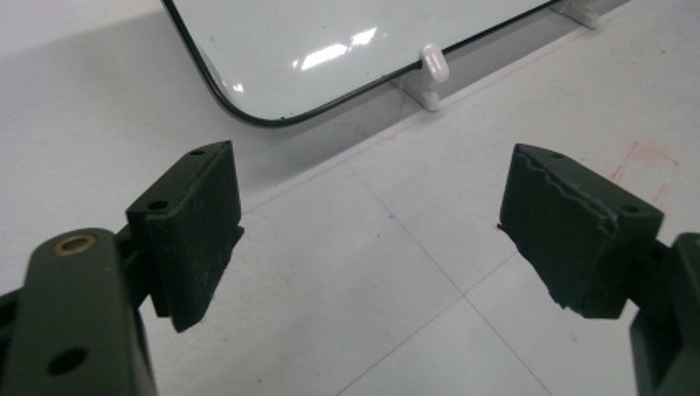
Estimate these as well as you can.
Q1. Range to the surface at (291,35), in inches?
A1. Around 6.8 inches

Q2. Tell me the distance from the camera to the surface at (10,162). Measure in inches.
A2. Around 7.7 inches

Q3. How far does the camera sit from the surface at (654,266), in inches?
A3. Around 2.7 inches

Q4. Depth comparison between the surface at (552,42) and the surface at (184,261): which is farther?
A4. The surface at (552,42)

